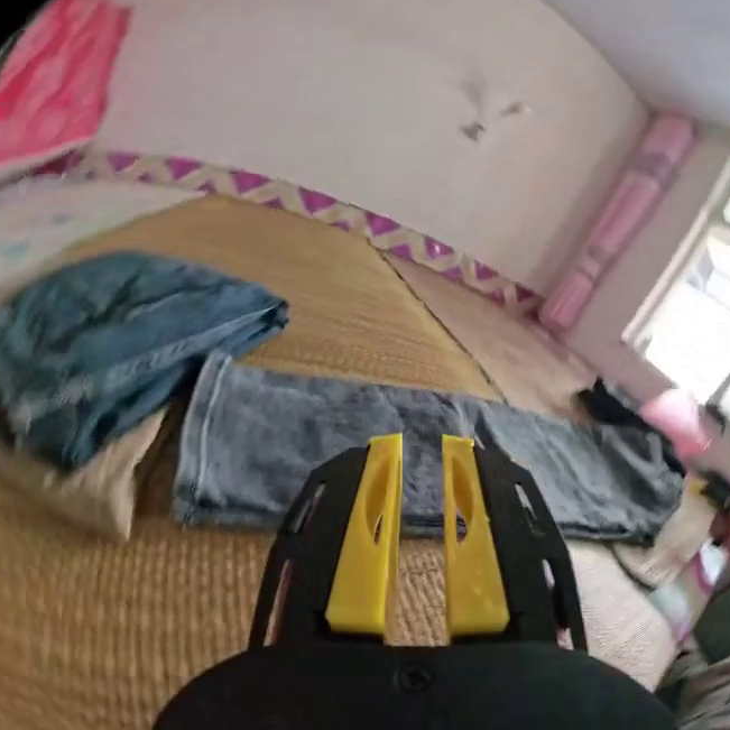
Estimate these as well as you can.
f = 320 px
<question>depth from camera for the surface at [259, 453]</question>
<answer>Approx. 29.9 cm</answer>
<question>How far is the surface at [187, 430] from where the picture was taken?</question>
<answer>Approx. 27.4 cm</answer>
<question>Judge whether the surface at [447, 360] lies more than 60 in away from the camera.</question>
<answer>No</answer>
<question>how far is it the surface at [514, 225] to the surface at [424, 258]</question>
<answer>Approx. 82.3 cm</answer>
